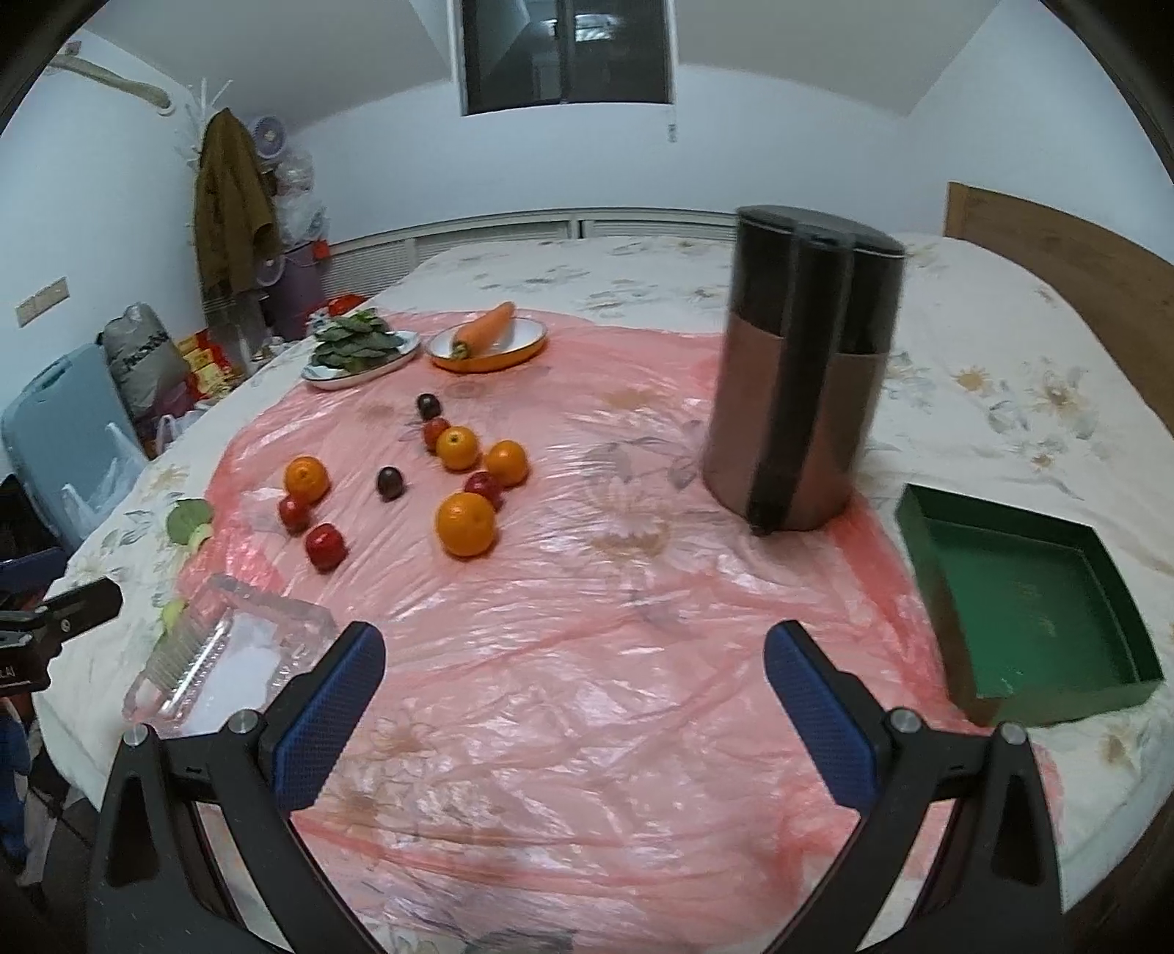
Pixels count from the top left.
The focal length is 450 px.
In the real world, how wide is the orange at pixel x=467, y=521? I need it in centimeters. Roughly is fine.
~4 cm.
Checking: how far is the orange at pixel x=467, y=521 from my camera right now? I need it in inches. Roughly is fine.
~12 in.
